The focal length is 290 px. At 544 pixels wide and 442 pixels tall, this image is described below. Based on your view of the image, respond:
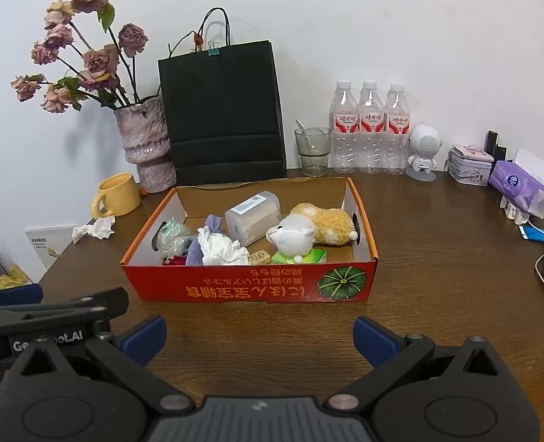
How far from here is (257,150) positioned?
60.9 cm

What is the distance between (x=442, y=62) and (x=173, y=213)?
71.0cm

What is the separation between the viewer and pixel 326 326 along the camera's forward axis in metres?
0.32

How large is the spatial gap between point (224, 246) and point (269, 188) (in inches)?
6.49

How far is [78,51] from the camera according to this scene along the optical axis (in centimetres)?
57.6

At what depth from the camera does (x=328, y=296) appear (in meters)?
0.34

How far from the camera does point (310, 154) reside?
0.65 meters

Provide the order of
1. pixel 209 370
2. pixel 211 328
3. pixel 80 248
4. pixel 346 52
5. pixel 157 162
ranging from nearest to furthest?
pixel 209 370, pixel 211 328, pixel 80 248, pixel 346 52, pixel 157 162

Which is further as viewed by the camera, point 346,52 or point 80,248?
point 346,52

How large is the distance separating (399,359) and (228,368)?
260 millimetres

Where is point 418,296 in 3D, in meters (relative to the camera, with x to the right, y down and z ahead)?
(0.200, 0.098, 0.341)

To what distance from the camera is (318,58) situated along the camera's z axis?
584 mm

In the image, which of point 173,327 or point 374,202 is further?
point 374,202

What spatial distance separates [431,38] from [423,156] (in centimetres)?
30.6

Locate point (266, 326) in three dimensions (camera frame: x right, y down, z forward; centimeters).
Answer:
(-0.6, 12.8, 33.0)

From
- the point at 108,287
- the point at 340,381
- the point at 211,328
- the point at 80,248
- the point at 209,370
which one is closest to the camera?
the point at 340,381

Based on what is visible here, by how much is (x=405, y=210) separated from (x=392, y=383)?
0.53 metres

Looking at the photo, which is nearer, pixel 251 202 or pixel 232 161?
pixel 251 202

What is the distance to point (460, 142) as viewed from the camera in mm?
633

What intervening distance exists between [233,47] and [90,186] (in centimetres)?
67.6

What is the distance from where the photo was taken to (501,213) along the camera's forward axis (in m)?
0.49

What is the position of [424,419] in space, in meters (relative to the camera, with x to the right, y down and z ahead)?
(0.032, 0.040, 0.042)

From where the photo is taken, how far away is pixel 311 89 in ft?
2.07
